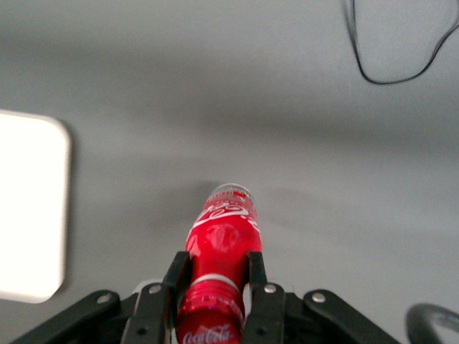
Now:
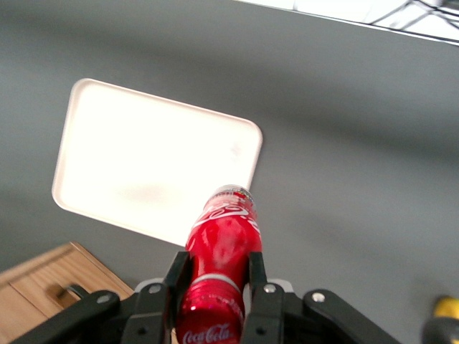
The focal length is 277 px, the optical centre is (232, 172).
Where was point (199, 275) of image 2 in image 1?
moved
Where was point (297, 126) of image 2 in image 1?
[118, 114]
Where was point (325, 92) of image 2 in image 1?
[146, 65]
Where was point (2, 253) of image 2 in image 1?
out of view
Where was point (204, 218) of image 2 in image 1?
moved
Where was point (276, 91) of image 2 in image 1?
[82, 70]
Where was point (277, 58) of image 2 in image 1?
[76, 24]
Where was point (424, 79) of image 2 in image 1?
[273, 32]
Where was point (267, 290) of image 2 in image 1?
on the gripper
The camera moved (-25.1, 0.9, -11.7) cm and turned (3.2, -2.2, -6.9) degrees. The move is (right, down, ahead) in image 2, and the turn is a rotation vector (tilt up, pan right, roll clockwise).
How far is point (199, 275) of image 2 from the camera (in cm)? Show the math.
In image 1: it moved, so can't triangulate
Depth by eye ≈ 13.1 cm
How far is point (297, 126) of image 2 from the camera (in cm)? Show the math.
In image 1: (118, 114)
Lens distortion: small
Without the rotation = (118, 114) rotated by (-3.2, 2.2, 6.9) degrees = (138, 118)
Shift in x = 138 - 297 = -159 px
Pixels from centre = 138 - 232 = -94 px
Depth = (focal length × move right - pixels from centre × move ahead) / shift = (277 × (-25.1) - (-94) × (-11.7)) / (-159) = (-6952.7 - 1099.8) / (-159) = -8052.5 / (-159) = 50.6 cm
